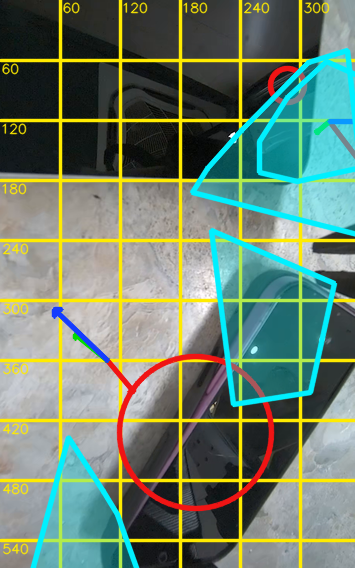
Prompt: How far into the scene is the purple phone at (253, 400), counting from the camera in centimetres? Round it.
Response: 12

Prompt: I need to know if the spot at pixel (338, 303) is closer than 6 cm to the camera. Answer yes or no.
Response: no

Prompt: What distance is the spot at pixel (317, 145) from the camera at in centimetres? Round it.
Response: 11

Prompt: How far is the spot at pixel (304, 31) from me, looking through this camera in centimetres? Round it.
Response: 8

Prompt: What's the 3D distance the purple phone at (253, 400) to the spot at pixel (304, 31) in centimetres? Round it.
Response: 15

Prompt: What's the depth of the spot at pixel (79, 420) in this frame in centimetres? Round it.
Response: 11

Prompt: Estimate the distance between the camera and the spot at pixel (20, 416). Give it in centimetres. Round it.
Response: 10

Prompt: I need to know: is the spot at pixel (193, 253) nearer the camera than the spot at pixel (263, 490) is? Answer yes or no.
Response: yes

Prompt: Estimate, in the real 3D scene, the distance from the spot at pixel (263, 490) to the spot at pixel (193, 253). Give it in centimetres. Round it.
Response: 13

